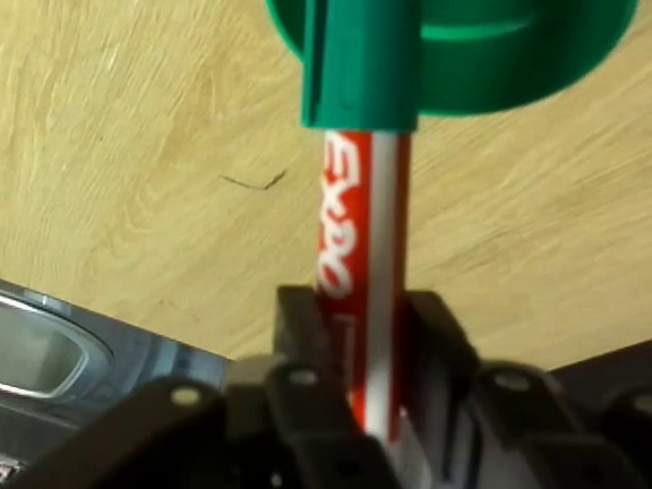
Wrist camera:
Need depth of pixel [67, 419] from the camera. Around 106.9 cm.
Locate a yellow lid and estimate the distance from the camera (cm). I can't find the yellow lid in this picture.
